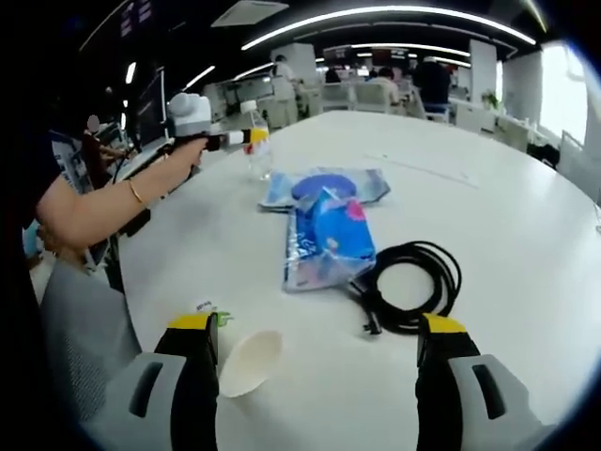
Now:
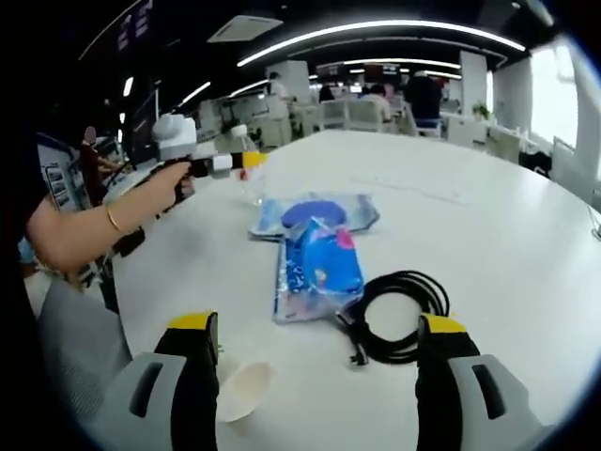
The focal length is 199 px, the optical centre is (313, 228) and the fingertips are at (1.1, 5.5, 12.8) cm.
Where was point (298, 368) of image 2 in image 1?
[308, 338]
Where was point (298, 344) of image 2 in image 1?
[308, 313]
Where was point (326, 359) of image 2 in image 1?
[337, 328]
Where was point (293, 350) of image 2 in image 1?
[304, 319]
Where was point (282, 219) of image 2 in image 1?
[292, 191]
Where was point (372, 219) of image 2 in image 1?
[383, 192]
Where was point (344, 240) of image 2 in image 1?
[355, 211]
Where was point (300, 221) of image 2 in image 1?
[310, 193]
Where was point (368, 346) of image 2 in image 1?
[381, 315]
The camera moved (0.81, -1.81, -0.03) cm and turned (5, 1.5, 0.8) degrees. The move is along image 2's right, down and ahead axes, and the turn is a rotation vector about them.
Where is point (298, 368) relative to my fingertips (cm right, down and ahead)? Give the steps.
Same point in image 1: (308, 338)
Lens distortion: too large to triangulate
Depth by eye ~ 16.0 cm
Right of the camera ~ -1.5 cm
Down from the camera ~ 13.9 cm
Offset = (right, down, depth) - fingertips = (-1.5, 13.9, 16.0) - (1.1, 5.5, 12.8) = (-2.6, 8.4, 3.2) cm
Between the fingers? no
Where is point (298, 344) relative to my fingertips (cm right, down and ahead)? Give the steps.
Same point in image 1: (308, 313)
Lens distortion: too large to triangulate
Depth by eye ~ 18.2 cm
Right of the camera ~ -1.6 cm
Down from the camera ~ 12.1 cm
Offset = (right, down, depth) - fingertips = (-1.6, 12.1, 18.2) - (1.1, 5.5, 12.8) = (-2.7, 6.6, 5.4) cm
Between the fingers? no
